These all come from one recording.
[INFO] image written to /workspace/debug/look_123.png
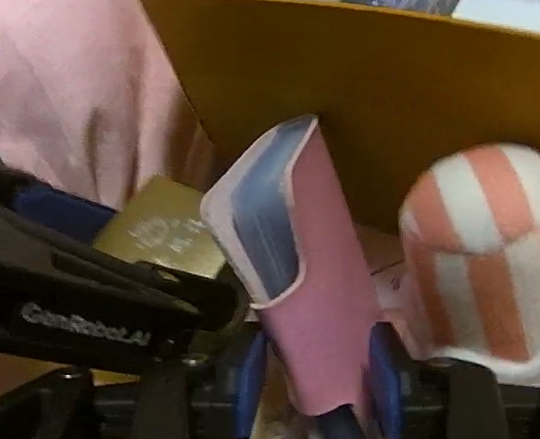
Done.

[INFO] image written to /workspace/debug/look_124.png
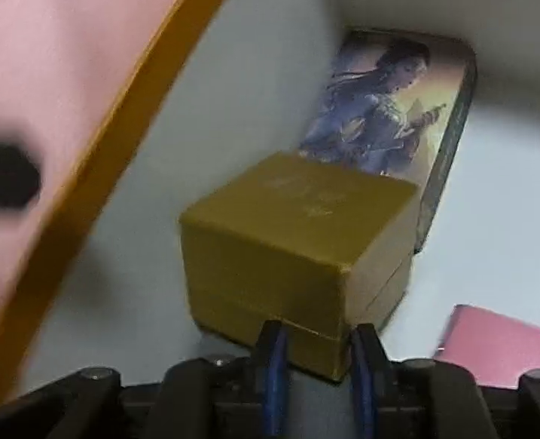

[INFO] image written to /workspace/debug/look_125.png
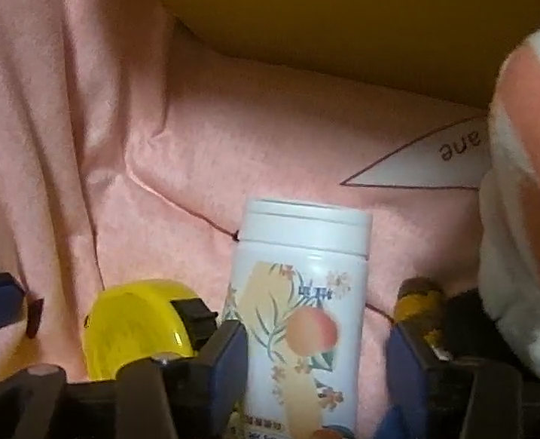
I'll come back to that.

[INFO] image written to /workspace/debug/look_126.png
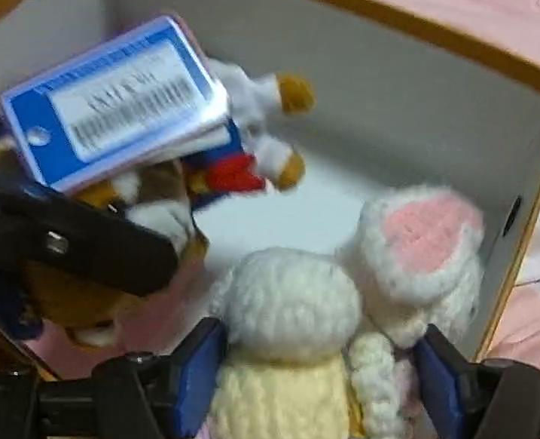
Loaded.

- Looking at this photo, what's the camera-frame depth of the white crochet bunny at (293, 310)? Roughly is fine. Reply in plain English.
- The white crochet bunny at (293, 310) has a depth from the camera of 4 in.
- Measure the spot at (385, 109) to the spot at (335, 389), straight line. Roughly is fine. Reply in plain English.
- Measured in 3D, the distance from the spot at (385, 109) to the spot at (335, 389) is 8 in.
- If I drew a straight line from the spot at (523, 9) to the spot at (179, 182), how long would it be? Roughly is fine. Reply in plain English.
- A string stretched from the spot at (523, 9) to the spot at (179, 182) would measure 13 in.
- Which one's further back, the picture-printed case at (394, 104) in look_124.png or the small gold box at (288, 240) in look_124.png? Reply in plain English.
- Looking at the picture-printed case at (394, 104) in look_124.png and the small gold box at (288, 240) in look_124.png, the one further back is the picture-printed case.
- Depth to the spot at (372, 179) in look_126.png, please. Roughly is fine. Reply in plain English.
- The range from the camera to the spot at (372, 179) in look_126.png is 13 in.
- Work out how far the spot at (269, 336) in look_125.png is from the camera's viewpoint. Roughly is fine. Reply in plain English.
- The spot at (269, 336) in look_125.png appears at a camera distance of 6 in.
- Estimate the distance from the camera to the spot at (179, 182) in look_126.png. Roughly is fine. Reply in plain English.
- The distance from the camera to the spot at (179, 182) in look_126.png comes out to 6 in.
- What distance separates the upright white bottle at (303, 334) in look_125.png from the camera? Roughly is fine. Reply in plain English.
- The upright white bottle at (303, 334) in look_125.png has a depth from the camera of 6 in.
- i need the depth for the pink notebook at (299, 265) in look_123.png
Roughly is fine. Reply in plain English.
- The distance from the camera to the pink notebook at (299, 265) in look_123.png comes out to 5 in.
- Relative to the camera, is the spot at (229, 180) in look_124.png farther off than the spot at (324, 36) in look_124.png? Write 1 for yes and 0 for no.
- 0
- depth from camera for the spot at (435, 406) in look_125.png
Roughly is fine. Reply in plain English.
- The spot at (435, 406) in look_125.png sits 3 in from the camera.
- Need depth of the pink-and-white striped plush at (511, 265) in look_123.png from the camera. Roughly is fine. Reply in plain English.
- The pink-and-white striped plush at (511, 265) in look_123.png sits 5 in from the camera.
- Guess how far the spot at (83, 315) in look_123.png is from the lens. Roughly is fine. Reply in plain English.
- The camera is separated from the spot at (83, 315) in look_123.png by 5 in.
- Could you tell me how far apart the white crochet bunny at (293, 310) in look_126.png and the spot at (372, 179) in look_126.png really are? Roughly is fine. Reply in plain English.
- The estimated distance from the spot at (372, 179) in look_126.png to the white crochet bunny at (293, 310) in look_126.png is 9 in.
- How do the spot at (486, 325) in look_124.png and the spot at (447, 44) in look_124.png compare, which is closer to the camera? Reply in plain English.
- Depth-wise, of the spot at (486, 325) in look_124.png and the spot at (447, 44) in look_124.png, the nearer is the spot at (486, 325) in look_124.png.
